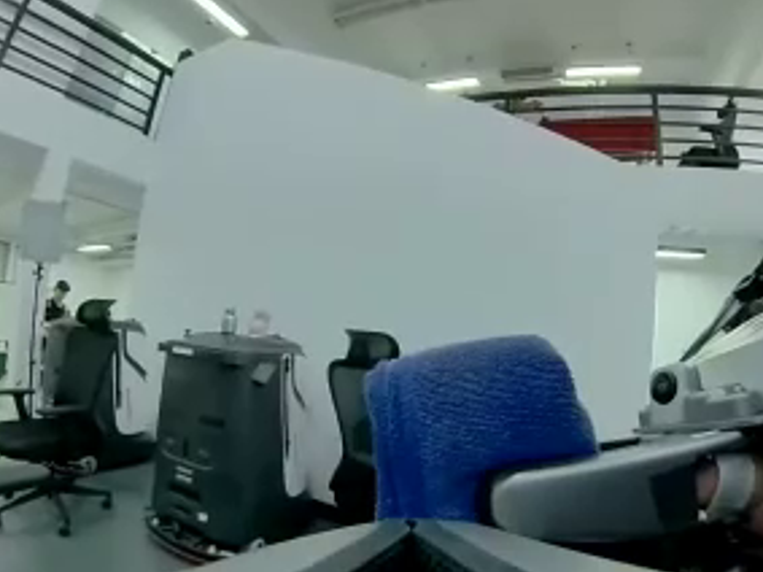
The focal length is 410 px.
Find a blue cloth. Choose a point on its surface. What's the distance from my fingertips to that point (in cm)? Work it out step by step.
Where the fingertips would meet: pixel (433, 515), depth ≈ 11.0 cm
Blue cloth: pixel (470, 424), depth ≈ 14.4 cm
Ahead = object depth - fingertip depth = 14.4 - 11.0 = 3.4 cm
Right of the fingertips ≈ 1.5 cm
Down from the fingertips ≈ -1.8 cm
Distance = sqrt(ahead^2 + right^2 + down^2) = sqrt(3.4^2 + 1.5^2 + (-1.8)^2) = 4.1 cm
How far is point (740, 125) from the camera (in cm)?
295.5
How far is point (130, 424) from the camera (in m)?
2.692
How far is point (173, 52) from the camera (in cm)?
506.9
